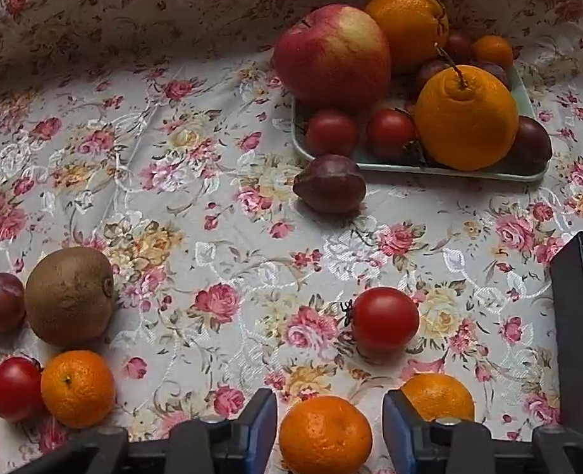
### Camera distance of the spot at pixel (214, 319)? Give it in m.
0.253

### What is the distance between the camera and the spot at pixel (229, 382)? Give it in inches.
9.3

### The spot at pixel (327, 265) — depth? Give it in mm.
269

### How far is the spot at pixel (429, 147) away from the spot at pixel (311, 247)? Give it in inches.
3.9

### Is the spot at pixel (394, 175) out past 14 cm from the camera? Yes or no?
yes

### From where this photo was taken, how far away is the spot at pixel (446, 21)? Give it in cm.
31.1

